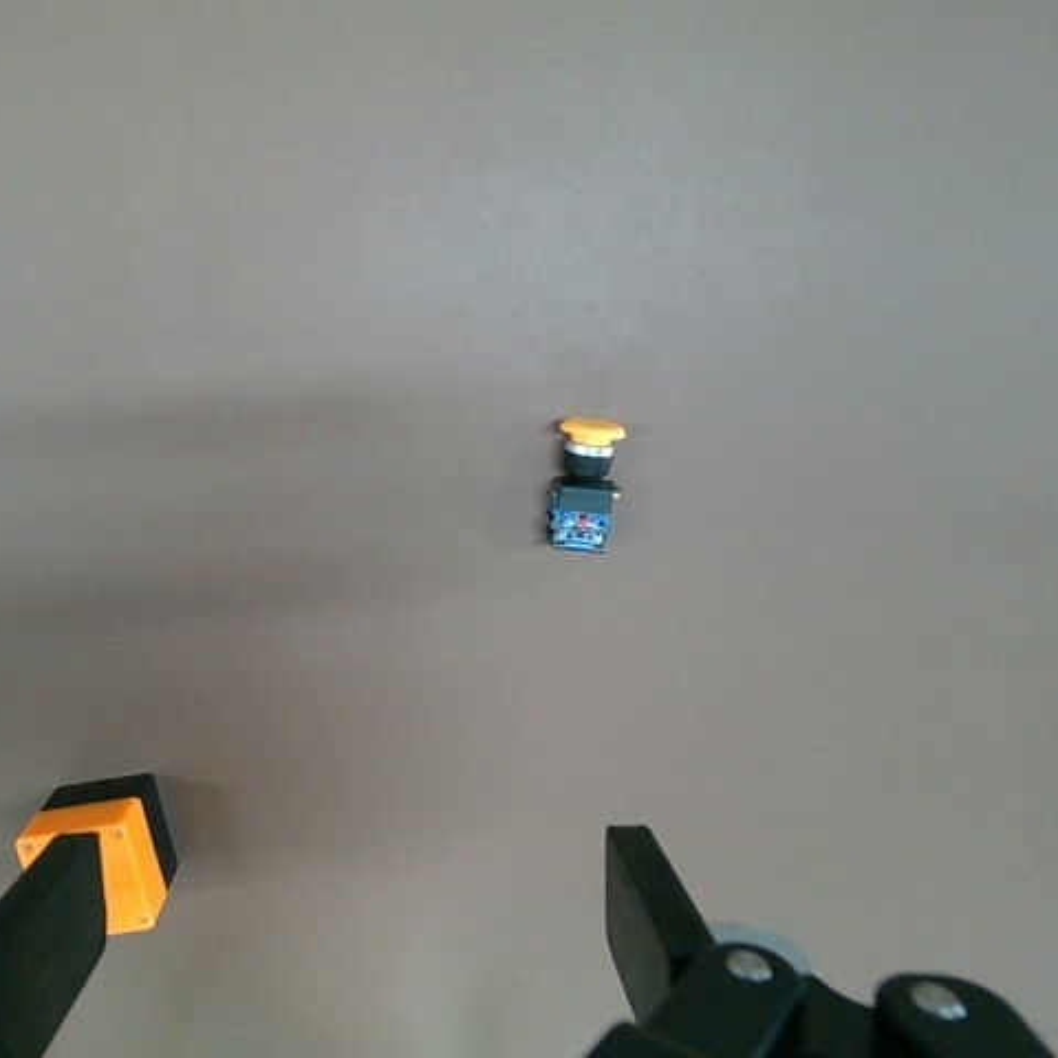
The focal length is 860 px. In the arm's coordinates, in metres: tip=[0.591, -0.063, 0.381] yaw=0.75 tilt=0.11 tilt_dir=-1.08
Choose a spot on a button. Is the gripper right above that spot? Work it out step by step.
Button: pixel (587, 488)
Going straight down, the gripper lands at: (403, 493)
Error right in the picture ~ 0.112 m
Error up in the picture ~ 0.007 m
Picture right, in the arm's axes = (cos(yaw), sin(yaw)) = (cos(0.75), sin(0.75)) = (0.732, 0.682)
Picture up, in the arm's axes = (-sin(yaw), cos(yaw)) = (-0.682, 0.732)
Move = error right * picture right + error up * picture up = 0.112 * (0.732, 0.682) + 0.007 * (-0.682, 0.732) = (0.077, 0.082) m
Goal = tip + move = (0.591, -0.063) + (0.077, 0.082) = (0.668, 0.019) m
Distance to move = sqrt(0.077**2 + 0.082**2) = 0.112 m
Lined up (within 0.02 m)? 0.112 >= 0.02, so no
